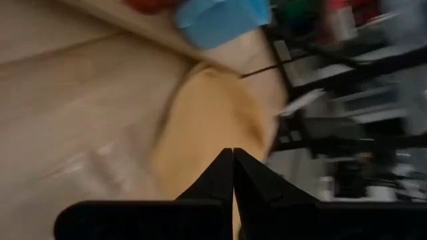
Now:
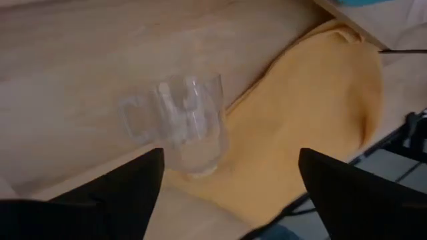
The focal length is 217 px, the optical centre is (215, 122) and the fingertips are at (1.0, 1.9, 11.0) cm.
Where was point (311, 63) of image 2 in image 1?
[198, 99]
